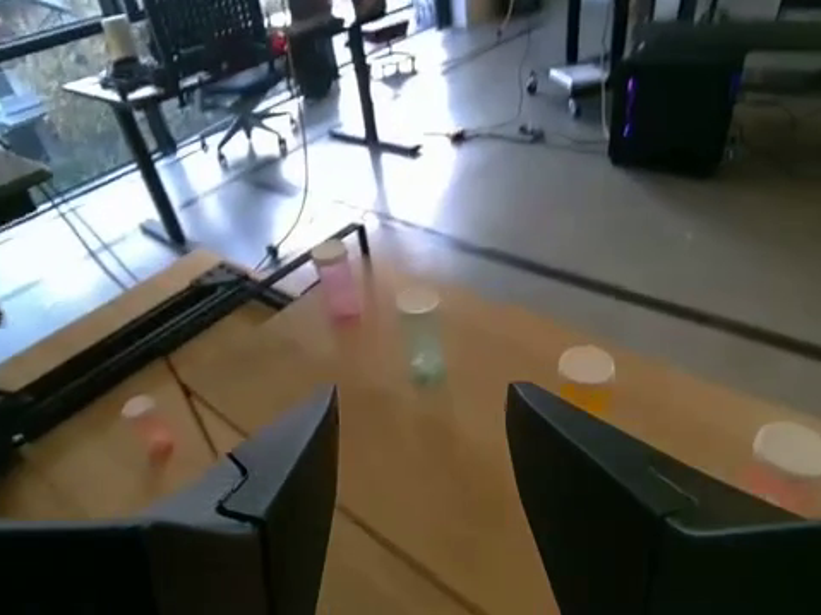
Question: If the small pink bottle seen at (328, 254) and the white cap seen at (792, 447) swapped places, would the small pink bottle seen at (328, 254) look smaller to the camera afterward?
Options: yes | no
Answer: no

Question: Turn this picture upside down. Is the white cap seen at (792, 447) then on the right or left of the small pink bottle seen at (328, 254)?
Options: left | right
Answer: left

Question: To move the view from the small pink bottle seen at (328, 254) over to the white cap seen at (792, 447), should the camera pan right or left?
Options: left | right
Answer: right

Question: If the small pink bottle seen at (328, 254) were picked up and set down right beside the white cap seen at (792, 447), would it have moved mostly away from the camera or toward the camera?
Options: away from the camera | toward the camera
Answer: toward the camera

